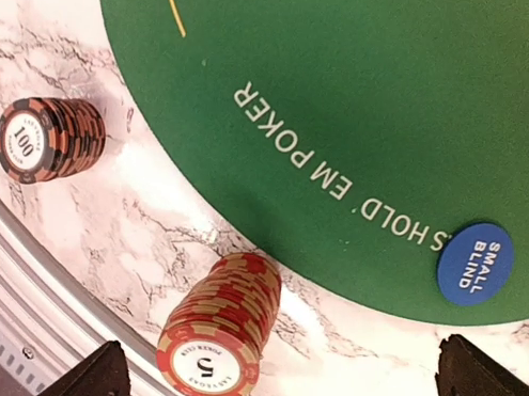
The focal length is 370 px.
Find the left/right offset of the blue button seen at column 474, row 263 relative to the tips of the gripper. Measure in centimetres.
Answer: It comes to 10.4 cm to the right.
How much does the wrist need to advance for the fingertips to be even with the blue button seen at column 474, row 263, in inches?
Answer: The blue button seen at column 474, row 263: 3.0 in.
